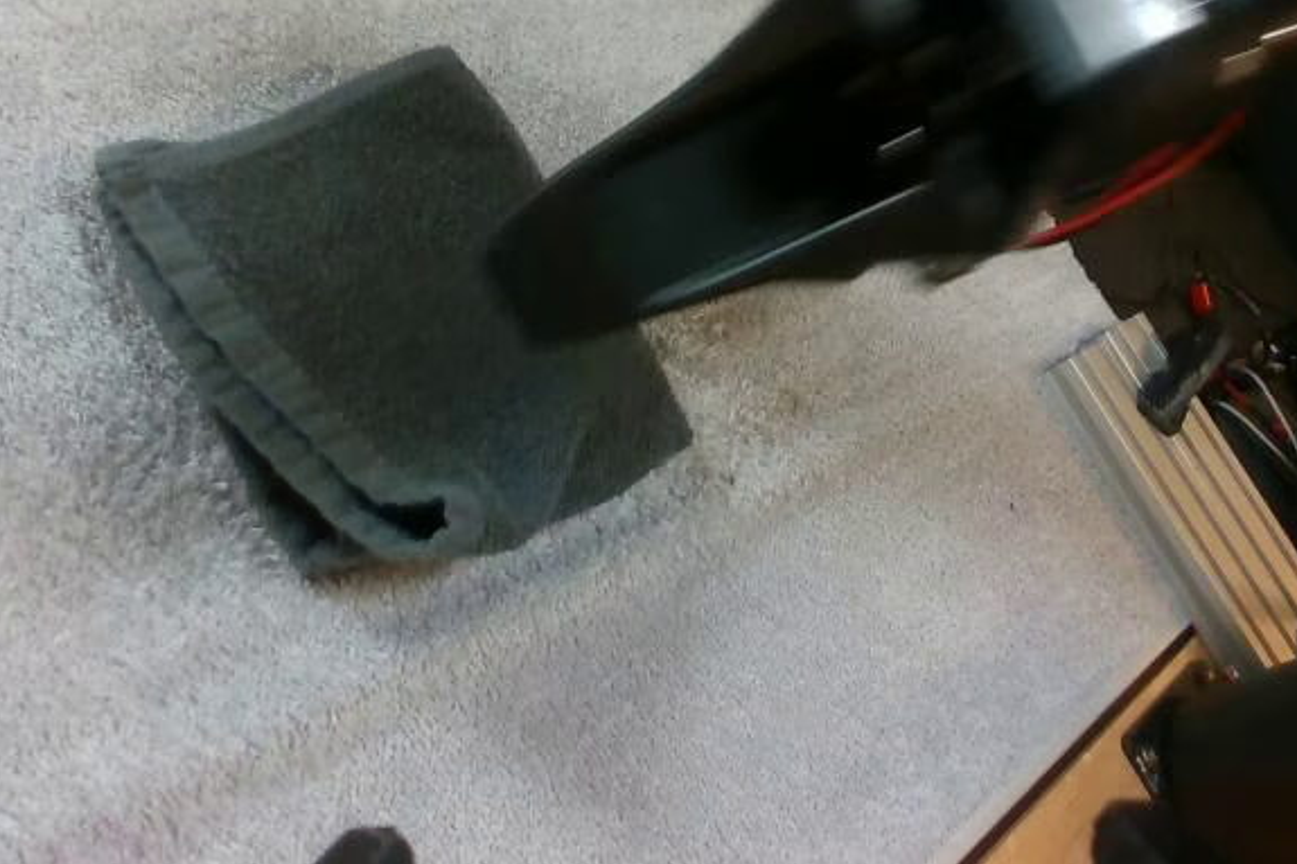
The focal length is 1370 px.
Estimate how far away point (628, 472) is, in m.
0.428
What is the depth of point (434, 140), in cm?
43.2
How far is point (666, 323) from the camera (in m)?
0.477
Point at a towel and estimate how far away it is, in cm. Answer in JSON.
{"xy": [377, 301], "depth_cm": 39.6}
